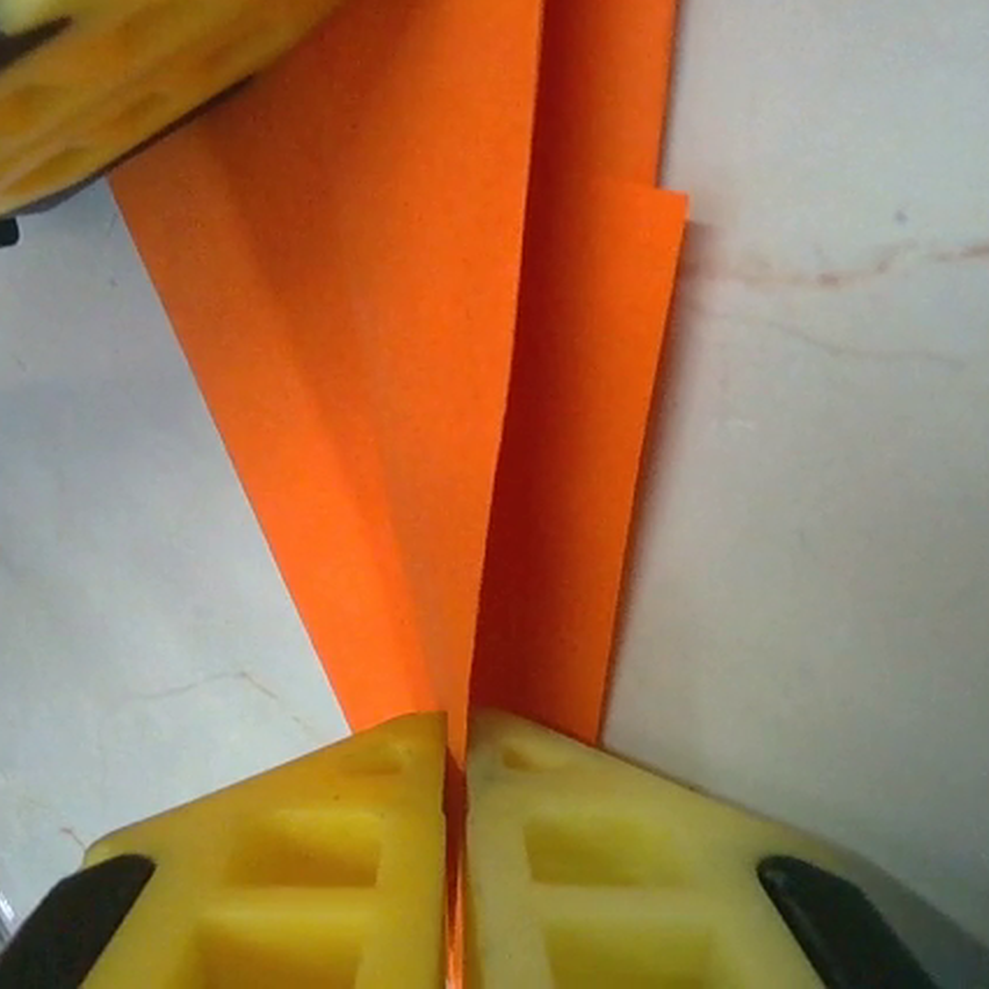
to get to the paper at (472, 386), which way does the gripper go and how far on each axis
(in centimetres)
0.1 centimetres right; 3.8 centimetres up; 0.8 centimetres forward
